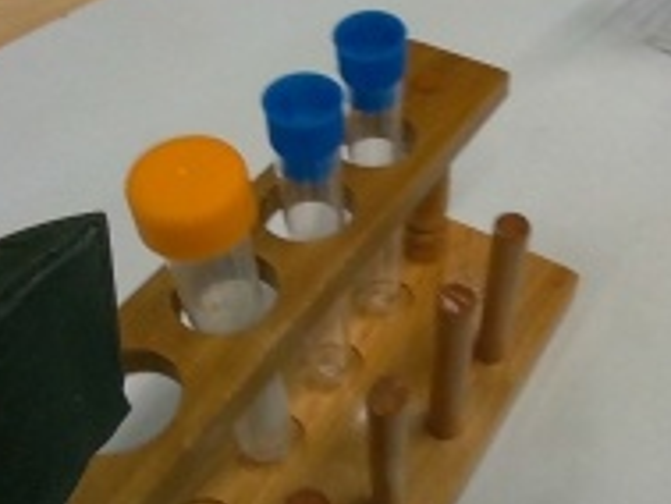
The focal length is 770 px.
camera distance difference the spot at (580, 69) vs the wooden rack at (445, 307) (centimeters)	18
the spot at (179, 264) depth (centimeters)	14
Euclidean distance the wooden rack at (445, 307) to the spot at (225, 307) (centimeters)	5
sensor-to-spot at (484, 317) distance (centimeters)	22
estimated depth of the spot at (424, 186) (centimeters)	20
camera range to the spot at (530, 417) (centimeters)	24
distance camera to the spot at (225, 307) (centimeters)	15
